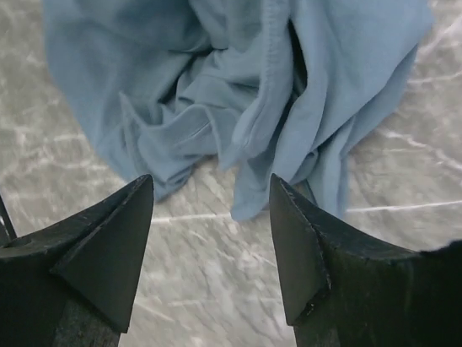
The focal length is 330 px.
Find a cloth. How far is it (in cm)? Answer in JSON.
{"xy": [182, 45], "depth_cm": 27.0}
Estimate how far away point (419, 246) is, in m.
0.259
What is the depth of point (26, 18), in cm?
33.3
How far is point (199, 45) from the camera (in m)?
0.272
